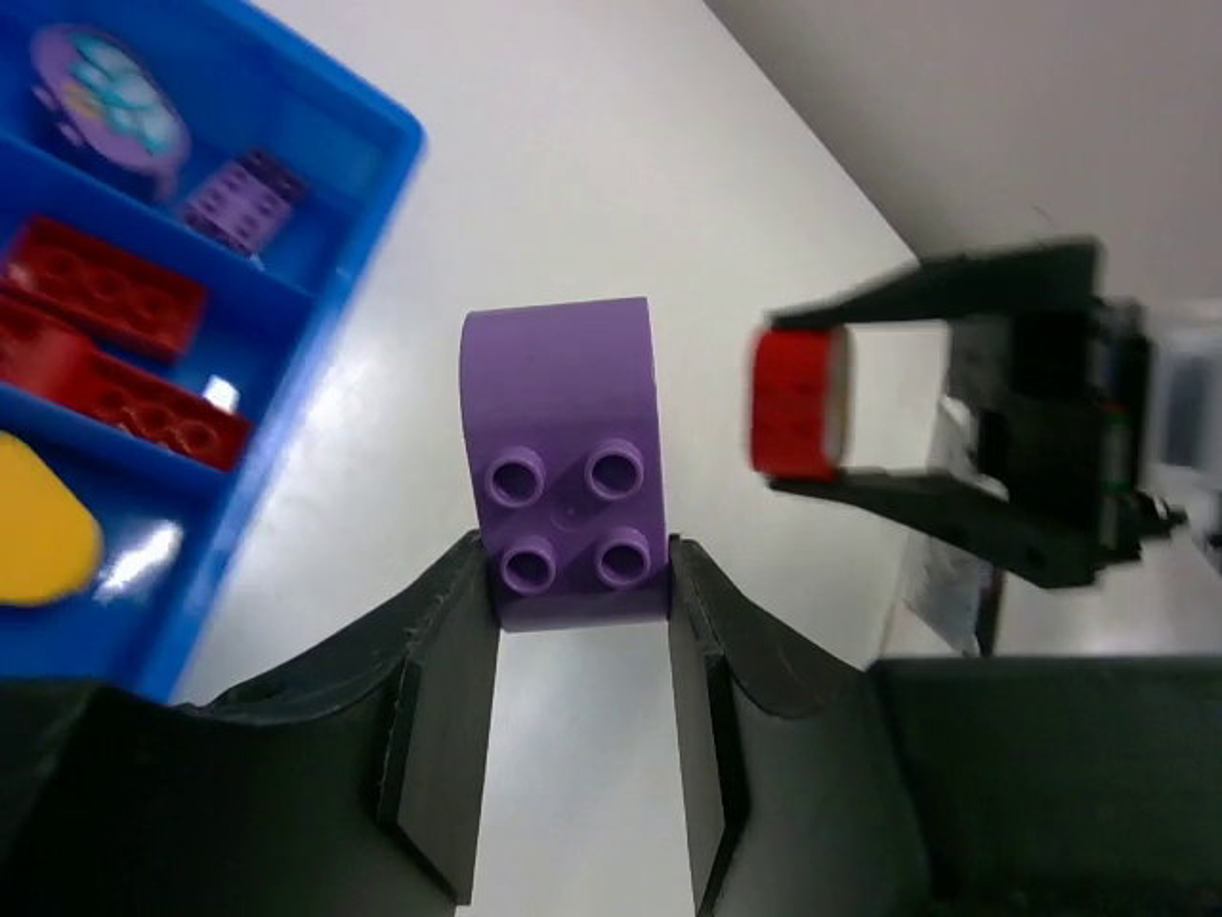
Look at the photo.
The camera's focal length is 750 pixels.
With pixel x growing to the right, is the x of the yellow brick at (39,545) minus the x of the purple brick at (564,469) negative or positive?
negative

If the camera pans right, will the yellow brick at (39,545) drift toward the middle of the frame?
no

